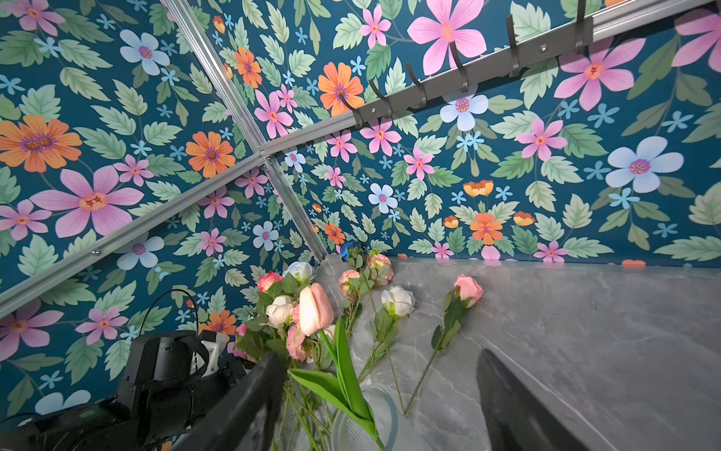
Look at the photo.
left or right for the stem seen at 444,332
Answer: Right
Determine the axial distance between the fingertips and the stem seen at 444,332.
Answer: Roughly 0.277 m
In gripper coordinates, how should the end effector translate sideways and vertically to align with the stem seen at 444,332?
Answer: 0.134 m to the right; 0.303 m down
